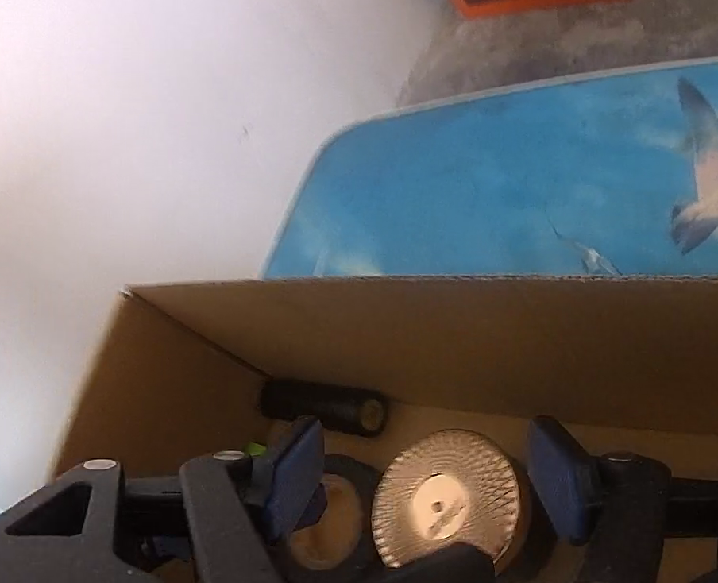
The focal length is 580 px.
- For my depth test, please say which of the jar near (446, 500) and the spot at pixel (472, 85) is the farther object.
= spot at pixel (472, 85)
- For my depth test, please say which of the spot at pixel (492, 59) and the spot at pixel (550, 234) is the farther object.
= spot at pixel (492, 59)
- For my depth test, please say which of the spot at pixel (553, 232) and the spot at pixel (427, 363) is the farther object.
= spot at pixel (553, 232)
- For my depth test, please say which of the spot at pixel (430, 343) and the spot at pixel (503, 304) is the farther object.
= spot at pixel (430, 343)
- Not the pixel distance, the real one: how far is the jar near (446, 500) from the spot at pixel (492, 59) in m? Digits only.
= 1.115
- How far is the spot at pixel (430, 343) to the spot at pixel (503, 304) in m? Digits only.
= 0.047
